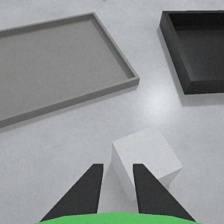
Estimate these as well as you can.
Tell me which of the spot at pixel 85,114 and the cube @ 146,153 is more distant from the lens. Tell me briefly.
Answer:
The spot at pixel 85,114 is more distant.
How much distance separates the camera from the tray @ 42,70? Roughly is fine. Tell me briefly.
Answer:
It's about 28 cm away.
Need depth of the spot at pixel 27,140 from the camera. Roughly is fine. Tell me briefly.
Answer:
Approximately 23 cm.
